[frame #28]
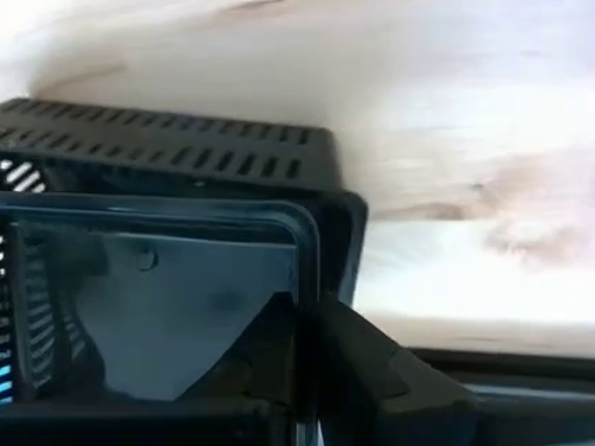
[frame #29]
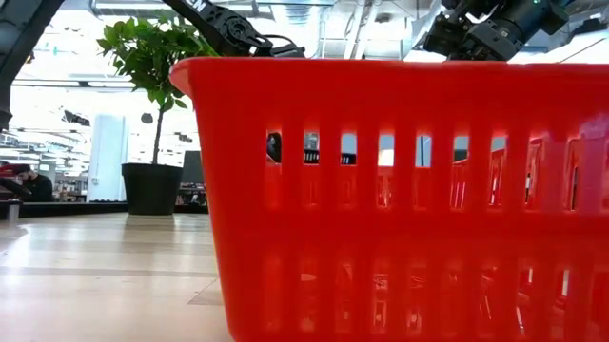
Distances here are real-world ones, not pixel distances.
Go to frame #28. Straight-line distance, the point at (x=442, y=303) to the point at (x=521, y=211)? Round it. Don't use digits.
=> six centimetres
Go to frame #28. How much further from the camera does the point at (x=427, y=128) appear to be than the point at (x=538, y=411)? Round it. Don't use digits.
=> thirteen centimetres
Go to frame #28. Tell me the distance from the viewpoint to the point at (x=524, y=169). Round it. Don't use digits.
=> seventeen centimetres
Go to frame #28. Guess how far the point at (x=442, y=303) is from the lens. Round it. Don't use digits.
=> twenty-three centimetres
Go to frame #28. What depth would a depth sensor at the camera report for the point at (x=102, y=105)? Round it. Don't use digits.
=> eighteen centimetres
